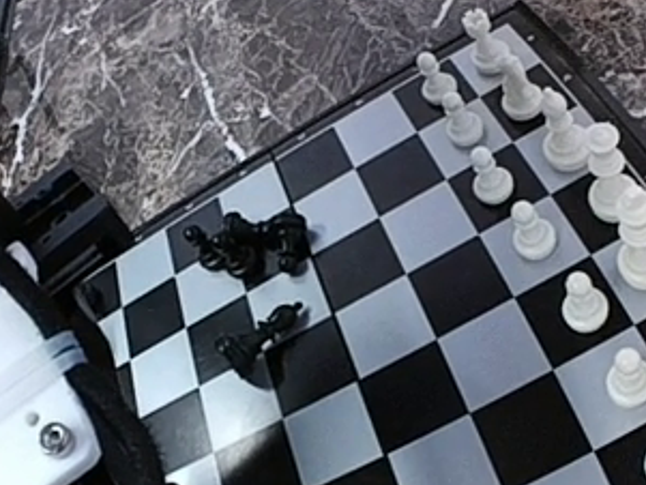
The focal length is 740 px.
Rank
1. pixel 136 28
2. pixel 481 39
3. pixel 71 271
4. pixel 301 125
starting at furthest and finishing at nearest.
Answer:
pixel 136 28 → pixel 301 125 → pixel 481 39 → pixel 71 271

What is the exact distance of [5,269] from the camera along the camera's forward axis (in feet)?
0.521

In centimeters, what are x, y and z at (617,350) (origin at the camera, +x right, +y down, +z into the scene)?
(9.7, 3.4, 22.8)

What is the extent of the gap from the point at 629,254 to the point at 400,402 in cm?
9.4

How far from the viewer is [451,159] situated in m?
0.301

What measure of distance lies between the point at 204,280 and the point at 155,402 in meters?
0.059

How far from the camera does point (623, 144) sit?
0.880ft

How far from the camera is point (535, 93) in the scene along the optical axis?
0.949 feet

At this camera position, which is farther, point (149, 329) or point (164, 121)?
point (164, 121)

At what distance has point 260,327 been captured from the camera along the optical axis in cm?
28.6

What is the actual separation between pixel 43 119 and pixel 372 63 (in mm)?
265

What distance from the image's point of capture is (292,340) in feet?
0.941

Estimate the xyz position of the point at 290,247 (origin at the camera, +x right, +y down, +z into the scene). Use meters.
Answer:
(-0.013, 0.002, 0.303)

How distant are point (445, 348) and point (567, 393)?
0.048 m

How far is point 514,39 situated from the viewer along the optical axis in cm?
32.1

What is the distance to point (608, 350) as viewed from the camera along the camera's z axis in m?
0.229

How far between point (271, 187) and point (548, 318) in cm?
14.7

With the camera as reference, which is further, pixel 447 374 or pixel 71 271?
pixel 447 374

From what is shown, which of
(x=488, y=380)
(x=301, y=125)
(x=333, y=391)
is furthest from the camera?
(x=301, y=125)

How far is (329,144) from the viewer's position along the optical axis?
0.337 m

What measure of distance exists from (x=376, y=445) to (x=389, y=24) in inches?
9.28

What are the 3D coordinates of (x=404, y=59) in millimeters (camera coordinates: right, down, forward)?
(43, -94, 371)

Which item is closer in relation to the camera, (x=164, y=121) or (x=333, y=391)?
(x=333, y=391)
